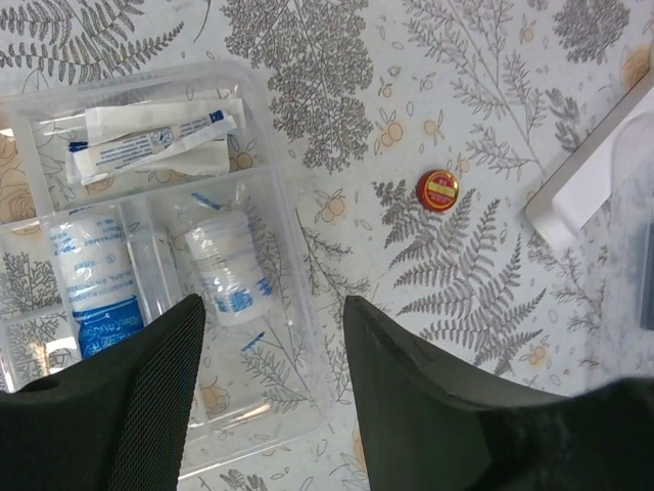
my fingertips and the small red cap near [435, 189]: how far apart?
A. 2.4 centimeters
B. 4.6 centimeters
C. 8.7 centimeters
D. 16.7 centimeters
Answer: D.
